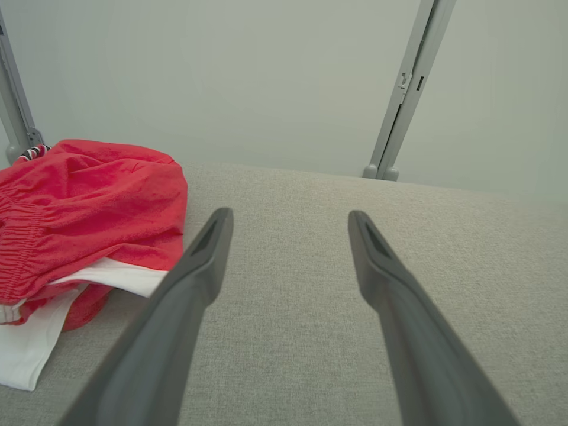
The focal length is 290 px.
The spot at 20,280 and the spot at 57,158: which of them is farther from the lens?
the spot at 57,158
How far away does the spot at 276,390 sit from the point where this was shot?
~8.5 in
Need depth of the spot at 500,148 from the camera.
~32.5 in
